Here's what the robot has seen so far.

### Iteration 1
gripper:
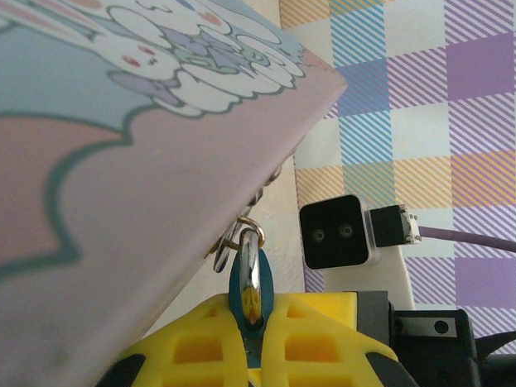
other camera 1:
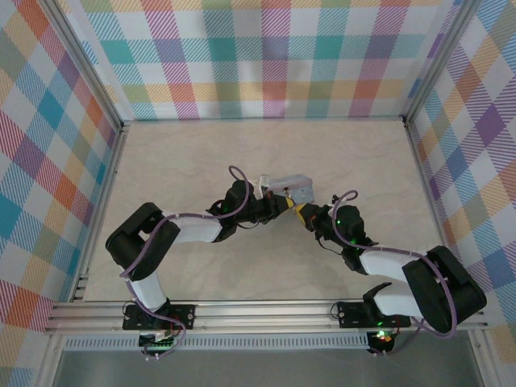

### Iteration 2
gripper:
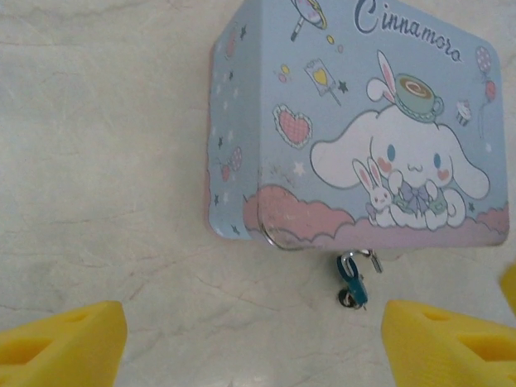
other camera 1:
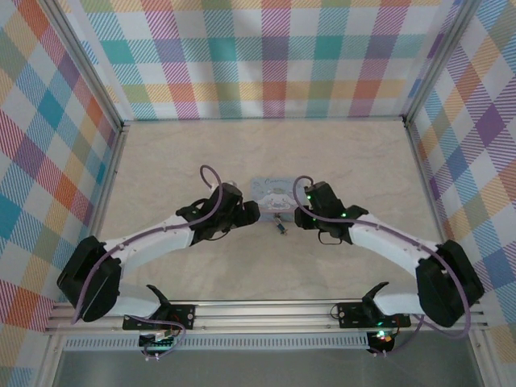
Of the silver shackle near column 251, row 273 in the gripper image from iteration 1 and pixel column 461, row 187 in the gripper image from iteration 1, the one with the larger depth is pixel column 461, row 187 in the gripper image from iteration 1.
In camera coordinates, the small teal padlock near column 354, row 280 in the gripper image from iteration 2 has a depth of 22.3 cm.
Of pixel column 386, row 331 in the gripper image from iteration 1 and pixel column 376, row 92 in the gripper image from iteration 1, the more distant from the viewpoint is pixel column 376, row 92 in the gripper image from iteration 1.
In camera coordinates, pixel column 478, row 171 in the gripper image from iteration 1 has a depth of 53.8 cm.
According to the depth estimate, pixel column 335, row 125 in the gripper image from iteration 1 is 61.1 cm from the camera.
